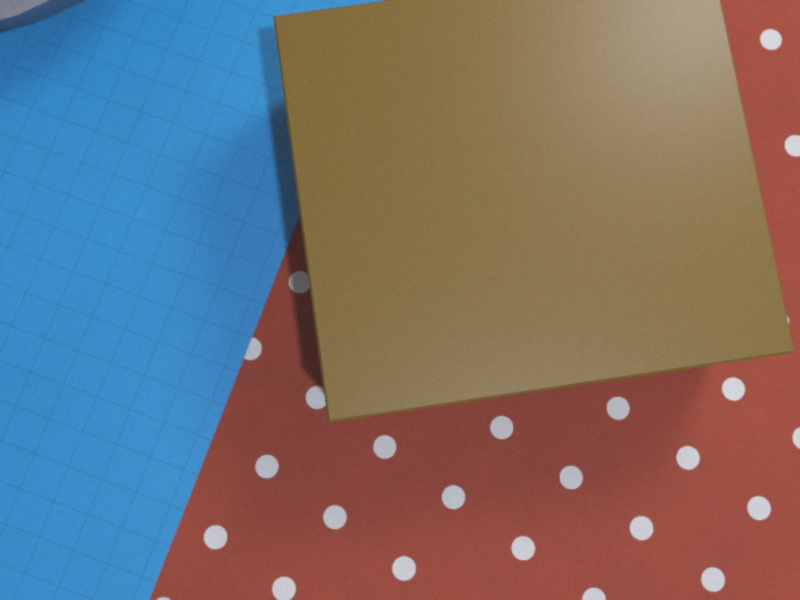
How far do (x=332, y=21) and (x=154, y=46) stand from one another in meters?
0.111

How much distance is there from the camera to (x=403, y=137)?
0.862 ft

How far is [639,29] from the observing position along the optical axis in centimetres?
26.8

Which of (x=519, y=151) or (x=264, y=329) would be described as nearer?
(x=519, y=151)

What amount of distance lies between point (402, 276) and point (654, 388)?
0.131 meters

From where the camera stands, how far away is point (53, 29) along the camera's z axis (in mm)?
338

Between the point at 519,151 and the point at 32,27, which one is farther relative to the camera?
the point at 32,27

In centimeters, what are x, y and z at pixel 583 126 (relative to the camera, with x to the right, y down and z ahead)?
(6.3, -6.0, 26.3)

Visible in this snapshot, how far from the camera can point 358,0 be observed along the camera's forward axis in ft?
1.117

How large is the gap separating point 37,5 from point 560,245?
21.7cm

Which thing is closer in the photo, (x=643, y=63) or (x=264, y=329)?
(x=643, y=63)

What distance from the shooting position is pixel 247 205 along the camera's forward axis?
32.9 centimetres

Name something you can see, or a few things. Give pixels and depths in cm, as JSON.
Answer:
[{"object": "box", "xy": [523, 197], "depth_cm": 26.0}]

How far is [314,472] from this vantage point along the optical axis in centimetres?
31.6

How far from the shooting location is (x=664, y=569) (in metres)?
0.312

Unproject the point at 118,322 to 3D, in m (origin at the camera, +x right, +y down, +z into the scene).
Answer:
(-0.119, 0.009, 0.323)

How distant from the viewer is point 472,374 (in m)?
0.253

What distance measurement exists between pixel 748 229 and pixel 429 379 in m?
0.119
